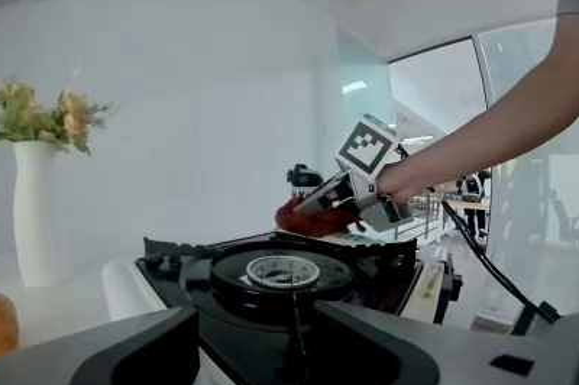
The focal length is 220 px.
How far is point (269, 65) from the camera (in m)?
1.255
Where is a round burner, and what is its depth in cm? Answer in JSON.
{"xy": [269, 272], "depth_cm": 20.6}
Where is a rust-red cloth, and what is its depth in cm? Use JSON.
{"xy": [335, 220], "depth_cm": 32.6}
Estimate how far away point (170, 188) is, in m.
1.024
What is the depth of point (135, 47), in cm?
87.9
